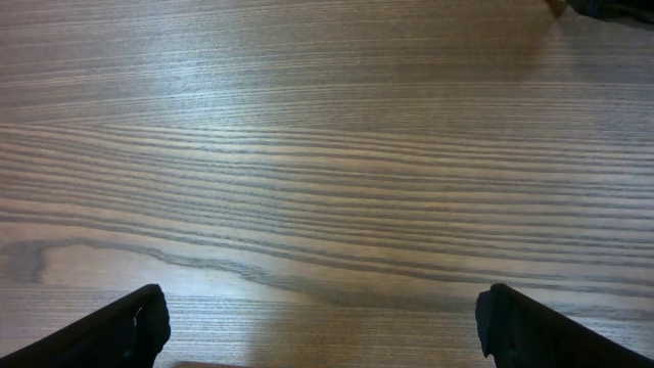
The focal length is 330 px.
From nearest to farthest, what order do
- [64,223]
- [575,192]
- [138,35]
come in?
[575,192] → [138,35] → [64,223]

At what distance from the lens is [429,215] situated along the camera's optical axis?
0.27m

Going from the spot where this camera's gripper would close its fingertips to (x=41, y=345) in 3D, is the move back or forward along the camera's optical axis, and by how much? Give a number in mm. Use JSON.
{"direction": "back", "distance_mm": 34}

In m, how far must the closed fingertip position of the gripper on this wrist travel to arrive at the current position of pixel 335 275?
0.19

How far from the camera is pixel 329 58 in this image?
0.27 metres

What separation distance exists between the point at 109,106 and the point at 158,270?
15.2 cm

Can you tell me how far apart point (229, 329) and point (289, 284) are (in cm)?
7.2

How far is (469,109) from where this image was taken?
10.29 inches

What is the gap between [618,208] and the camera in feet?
0.84

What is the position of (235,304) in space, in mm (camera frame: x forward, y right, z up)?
(295, -83, -106)

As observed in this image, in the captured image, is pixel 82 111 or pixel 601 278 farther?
pixel 82 111

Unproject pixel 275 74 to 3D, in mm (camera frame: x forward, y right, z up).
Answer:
(274, -44, 92)

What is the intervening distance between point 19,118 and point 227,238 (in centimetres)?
22.3

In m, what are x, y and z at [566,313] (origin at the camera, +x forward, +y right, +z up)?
(0.267, 0.194, -0.104)

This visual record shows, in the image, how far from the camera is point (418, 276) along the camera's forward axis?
0.908ft

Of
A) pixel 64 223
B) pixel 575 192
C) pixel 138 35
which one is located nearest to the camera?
pixel 575 192

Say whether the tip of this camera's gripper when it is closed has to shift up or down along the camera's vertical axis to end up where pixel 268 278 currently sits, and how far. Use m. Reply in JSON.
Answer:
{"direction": "down", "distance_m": 0.048}

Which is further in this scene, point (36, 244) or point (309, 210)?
point (36, 244)

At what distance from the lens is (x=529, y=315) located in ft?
0.25

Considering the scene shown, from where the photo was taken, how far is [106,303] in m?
0.31

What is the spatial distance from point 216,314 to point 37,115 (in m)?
0.24

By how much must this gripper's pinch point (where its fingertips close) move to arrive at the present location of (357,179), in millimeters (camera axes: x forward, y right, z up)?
(180, 25, 38)

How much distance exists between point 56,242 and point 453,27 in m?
0.40

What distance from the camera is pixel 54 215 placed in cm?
30.6

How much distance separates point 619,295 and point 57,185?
491 mm

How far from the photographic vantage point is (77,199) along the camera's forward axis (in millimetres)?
302

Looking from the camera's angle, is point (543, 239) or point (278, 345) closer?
point (543, 239)
